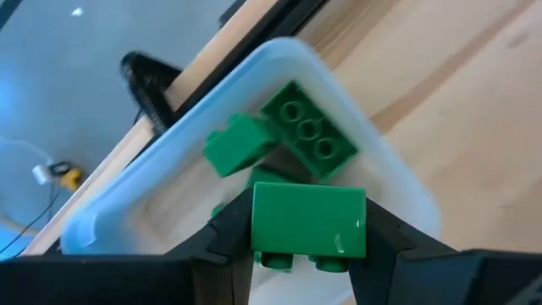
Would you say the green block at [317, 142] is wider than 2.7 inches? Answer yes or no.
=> no
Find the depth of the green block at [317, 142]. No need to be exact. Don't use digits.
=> seven inches
